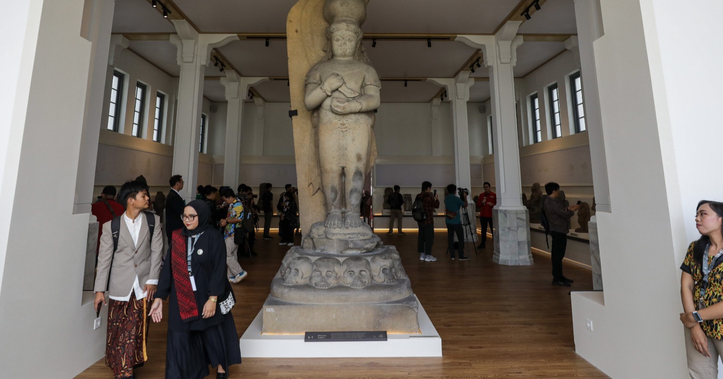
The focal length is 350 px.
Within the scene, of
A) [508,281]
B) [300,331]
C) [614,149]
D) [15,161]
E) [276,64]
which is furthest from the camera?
[276,64]

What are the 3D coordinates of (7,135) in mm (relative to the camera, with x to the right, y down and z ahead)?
(-2031, -312, 2010)

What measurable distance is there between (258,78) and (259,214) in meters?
4.87

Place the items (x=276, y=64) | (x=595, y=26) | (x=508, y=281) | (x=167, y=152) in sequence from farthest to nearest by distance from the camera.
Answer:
(x=167, y=152) → (x=276, y=64) → (x=508, y=281) → (x=595, y=26)

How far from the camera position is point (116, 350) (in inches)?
92.8

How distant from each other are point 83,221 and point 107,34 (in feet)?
7.68

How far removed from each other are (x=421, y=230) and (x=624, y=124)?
518 cm

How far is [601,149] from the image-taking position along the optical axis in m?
3.67

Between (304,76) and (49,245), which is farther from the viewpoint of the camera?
(304,76)

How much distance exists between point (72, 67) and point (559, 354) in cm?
419

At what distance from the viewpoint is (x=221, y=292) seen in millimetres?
2232

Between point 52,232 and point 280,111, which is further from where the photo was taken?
point 280,111

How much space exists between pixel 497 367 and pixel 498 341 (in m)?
0.51

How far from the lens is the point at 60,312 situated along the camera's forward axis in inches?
93.9

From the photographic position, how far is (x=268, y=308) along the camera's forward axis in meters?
2.89

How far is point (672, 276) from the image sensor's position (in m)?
1.92

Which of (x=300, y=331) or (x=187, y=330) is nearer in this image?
(x=187, y=330)

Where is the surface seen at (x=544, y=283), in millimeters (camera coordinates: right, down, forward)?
(2641, 1356, 5058)

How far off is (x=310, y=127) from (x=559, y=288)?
3.96 meters

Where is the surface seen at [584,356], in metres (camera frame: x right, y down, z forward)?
(1.73, 1.29, 2.73)

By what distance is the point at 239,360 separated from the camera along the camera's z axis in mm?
2446

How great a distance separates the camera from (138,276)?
2393 mm

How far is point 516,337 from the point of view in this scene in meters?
3.13
